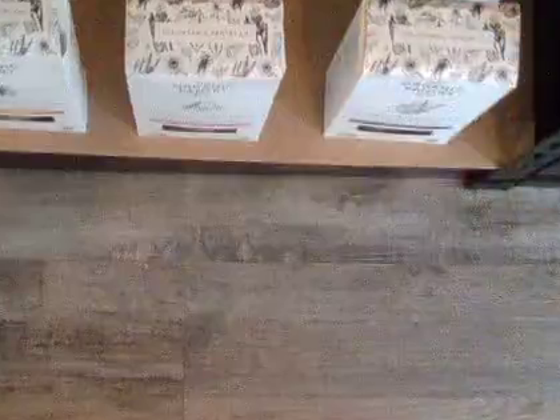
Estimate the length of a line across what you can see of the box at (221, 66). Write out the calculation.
Real span ≈ 12.1 cm
Opposite edges: (126, 63), (284, 68)
Apparent span = sqrt((284 - 126)^2 + (68 - 63)^2) = 158 px
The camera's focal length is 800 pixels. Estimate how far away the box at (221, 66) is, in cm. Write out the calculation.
Depth = focal length * real span / apparent span = 800 * 12.1 / 158 = 61.3 cm
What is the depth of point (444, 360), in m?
0.86
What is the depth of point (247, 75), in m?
0.61
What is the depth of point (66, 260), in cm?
84.8
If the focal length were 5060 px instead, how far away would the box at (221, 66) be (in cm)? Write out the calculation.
Depth = focal length * real span / apparent span = 5060 * 12.1 / 158 = 387.5 cm
